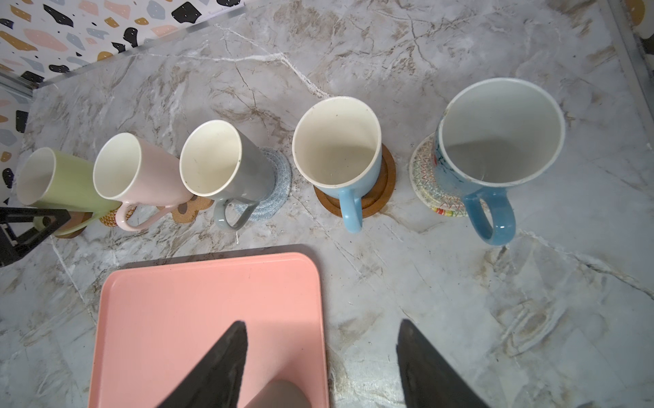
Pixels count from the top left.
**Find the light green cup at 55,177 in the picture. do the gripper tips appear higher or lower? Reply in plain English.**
In the picture, the gripper tips appear lower than the light green cup at 55,177.

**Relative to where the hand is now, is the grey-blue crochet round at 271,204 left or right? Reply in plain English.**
From the hand's current position, the grey-blue crochet round at 271,204 is to the left.

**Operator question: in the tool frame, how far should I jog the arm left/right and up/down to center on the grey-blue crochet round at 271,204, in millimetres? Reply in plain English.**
The alignment correction needed for the grey-blue crochet round at 271,204 in the tool frame is 70 millimetres left and 65 millimetres down.

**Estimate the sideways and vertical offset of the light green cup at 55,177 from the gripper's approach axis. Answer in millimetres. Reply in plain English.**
To center the light green cup at 55,177 on the tool axis, the gripper moves 365 millimetres left and 27 millimetres down.

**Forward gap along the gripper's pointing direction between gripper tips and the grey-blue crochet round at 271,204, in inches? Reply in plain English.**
Counting only the direction the gripper points, the grey-blue crochet round at 271,204 is ahead of the jaw tips by 9.2 inches.

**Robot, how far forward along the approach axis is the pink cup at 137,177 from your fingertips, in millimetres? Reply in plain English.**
Along the gripper's pointing direction, the pink cup at 137,177 lies ahead of the fingertips by 198 millimetres.

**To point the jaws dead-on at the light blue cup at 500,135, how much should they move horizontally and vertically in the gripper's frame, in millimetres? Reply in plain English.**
The alignment correction needed for the light blue cup at 500,135 in gripper coordinates is 174 millimetres right and 43 millimetres up.

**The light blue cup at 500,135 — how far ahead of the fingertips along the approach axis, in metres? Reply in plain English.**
The approach-axis offset between the TCP and the light blue cup at 500,135 is 0.159 metres.

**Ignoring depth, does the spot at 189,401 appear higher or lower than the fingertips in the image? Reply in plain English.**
The spot at 189,401 is lower in the image.

